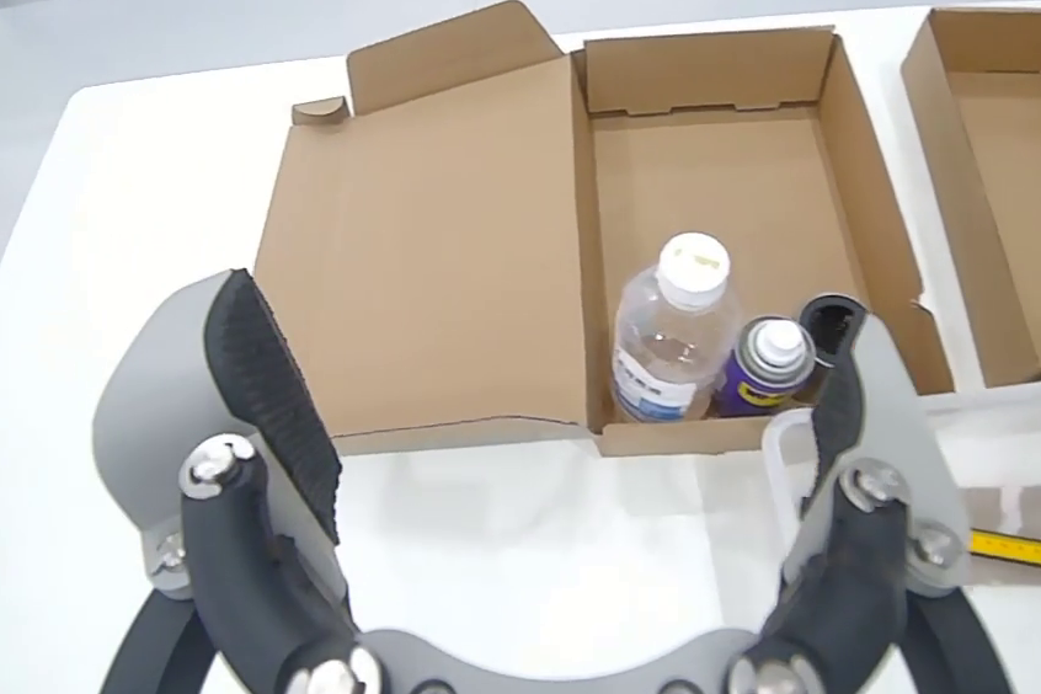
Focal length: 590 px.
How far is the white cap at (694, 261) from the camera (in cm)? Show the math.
Physical size ≈ 3.3 cm
Endpoints: (694, 233), (694, 309)
Apparent size = 309 − 233 = 76 px
Depth = focal length × physical size / apparent size = 590 × 3.3 / 76 = 25.6 cm
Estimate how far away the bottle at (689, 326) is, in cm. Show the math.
Physical size ≈ 6.2 cm
Endpoints: (614, 326), (738, 326)
Apparent size = 738 − 614 = 124 px
Depth = focal length × physical size / apparent size = 590 × 6.2 / 124 = 29.5 cm
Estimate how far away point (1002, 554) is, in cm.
34.7
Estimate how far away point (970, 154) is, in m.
0.409
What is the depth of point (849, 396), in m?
0.106
